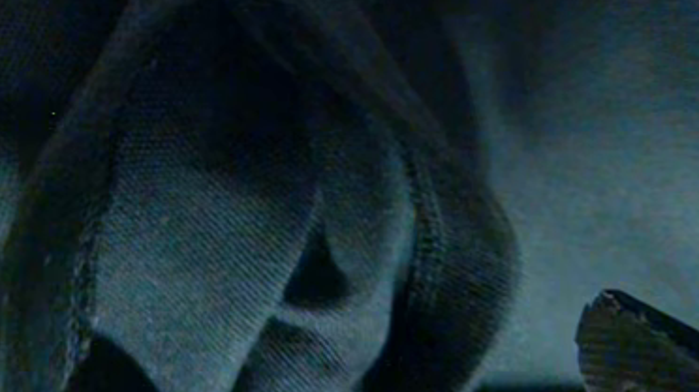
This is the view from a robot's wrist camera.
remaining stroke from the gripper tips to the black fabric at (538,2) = 4 cm
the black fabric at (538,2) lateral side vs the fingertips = right
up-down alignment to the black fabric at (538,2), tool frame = 4 cm up
